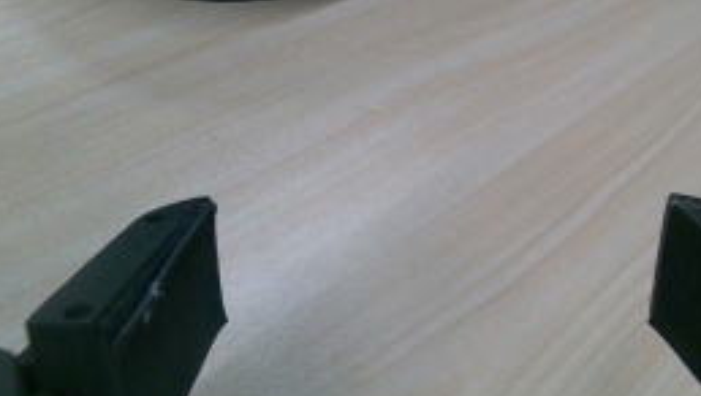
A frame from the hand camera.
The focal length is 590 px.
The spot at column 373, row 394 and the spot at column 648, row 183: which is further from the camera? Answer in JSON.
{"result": "spot at column 648, row 183"}
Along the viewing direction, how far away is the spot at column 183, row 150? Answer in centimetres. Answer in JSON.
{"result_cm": 15.8}
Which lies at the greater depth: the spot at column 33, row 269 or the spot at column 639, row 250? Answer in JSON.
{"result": "spot at column 639, row 250"}
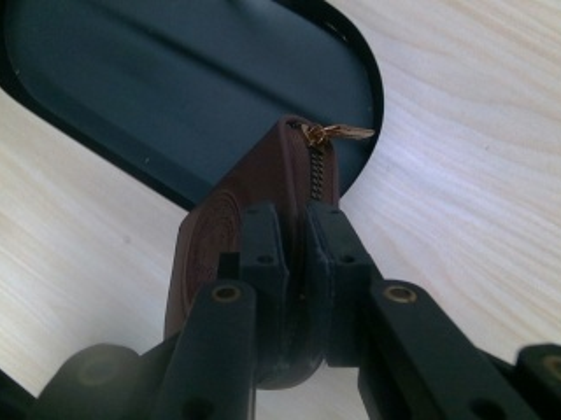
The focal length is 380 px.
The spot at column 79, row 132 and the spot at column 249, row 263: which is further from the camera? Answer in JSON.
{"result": "spot at column 79, row 132"}
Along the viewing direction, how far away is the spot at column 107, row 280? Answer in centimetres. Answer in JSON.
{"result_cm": 27.6}
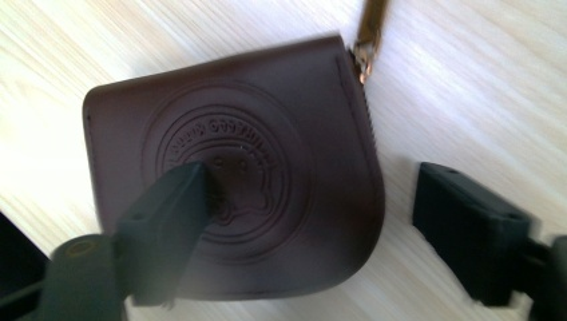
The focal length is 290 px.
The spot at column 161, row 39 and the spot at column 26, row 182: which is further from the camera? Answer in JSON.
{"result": "spot at column 26, row 182"}
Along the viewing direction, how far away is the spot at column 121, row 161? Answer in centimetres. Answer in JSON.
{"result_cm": 10.3}
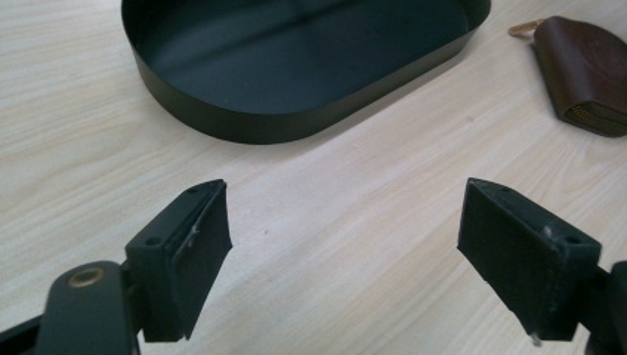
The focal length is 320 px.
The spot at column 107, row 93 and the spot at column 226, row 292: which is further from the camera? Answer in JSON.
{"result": "spot at column 107, row 93"}
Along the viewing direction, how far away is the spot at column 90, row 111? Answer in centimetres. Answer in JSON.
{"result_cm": 17.5}
